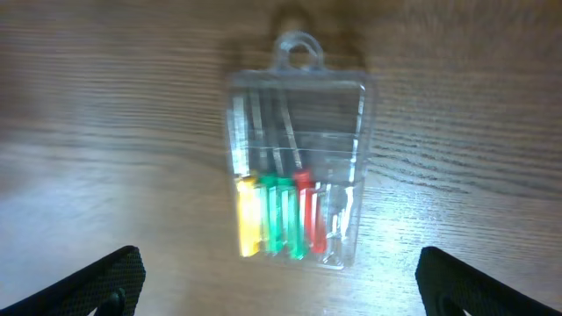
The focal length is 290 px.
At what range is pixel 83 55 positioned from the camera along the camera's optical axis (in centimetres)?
15.7

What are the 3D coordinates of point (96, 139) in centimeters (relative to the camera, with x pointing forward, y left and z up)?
(18.1, 11.7, 1.1)

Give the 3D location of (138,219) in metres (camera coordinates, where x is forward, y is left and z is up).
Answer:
(0.207, 0.102, -0.045)

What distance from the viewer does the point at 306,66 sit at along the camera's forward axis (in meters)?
0.141

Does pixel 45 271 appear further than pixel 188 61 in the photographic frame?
Yes

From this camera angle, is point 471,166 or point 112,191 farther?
point 112,191

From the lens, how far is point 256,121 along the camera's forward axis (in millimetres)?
154

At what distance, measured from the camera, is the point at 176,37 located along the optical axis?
0.145 m

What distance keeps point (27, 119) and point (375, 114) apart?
0.706 feet

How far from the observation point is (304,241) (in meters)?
0.169

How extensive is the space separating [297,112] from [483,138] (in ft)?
0.314

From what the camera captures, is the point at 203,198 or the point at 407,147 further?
the point at 203,198

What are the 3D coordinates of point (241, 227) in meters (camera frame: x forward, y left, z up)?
(0.170, 0.022, -0.042)

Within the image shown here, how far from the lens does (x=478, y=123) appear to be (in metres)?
0.141

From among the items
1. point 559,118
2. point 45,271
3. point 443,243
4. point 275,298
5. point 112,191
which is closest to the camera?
point 559,118

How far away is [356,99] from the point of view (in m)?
0.144

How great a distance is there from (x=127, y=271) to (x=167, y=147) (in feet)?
0.330

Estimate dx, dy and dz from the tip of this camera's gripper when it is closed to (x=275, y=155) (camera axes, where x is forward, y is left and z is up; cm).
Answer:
(6.3, 0.2, 3.5)

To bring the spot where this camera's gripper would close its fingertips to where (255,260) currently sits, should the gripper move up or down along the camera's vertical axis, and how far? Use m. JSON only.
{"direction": "down", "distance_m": 0.040}

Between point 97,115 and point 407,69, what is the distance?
0.177 m

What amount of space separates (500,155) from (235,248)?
17.1 cm

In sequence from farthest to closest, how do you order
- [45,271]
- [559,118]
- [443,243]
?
[45,271] > [443,243] > [559,118]

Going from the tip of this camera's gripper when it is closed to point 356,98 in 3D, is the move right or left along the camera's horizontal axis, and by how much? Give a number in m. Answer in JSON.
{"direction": "right", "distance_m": 0.039}

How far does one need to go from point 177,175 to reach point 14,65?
114mm

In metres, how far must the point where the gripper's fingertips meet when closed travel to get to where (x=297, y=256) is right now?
0.081

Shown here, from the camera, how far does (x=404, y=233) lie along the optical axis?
6.95 inches

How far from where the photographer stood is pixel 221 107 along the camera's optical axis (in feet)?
0.518
